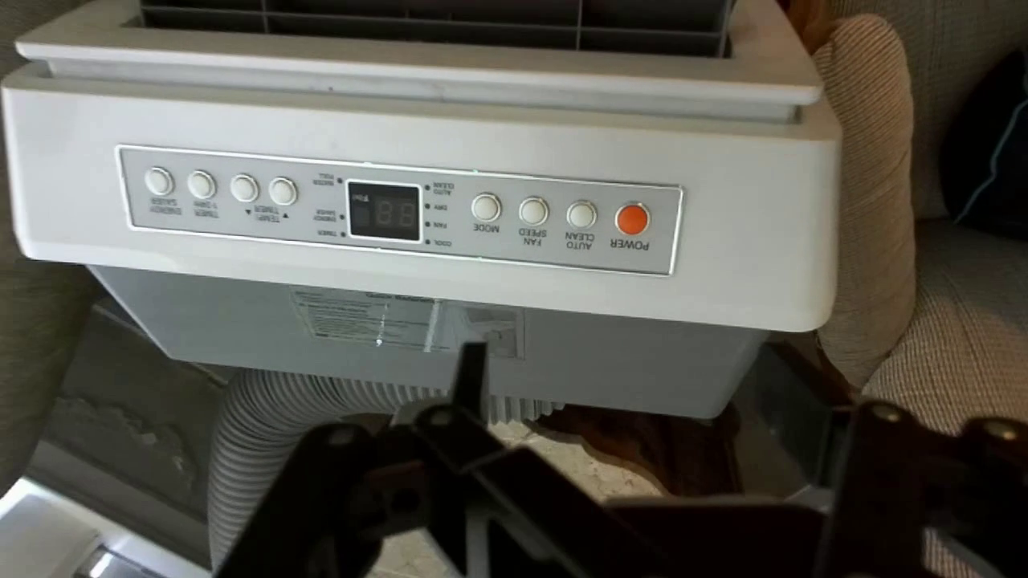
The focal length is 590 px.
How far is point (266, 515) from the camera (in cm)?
9.0
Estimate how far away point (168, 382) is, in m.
1.35
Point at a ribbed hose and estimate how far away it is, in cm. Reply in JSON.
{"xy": [276, 404], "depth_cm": 71.9}
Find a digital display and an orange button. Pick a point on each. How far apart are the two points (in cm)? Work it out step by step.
Digital display: at (383, 203), depth: about 32.1 cm
Orange button: at (633, 215), depth: about 30.7 cm
Difference in the image plane: about 13.4 cm
Depth difference = 32.1 - 30.7 = 1.4 cm
Straight-line distance = sqrt(difference in the image plane^2 + depth difference^2) = sqrt(13.4^2 + 1.4^2) = 13.5 cm
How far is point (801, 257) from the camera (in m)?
0.31
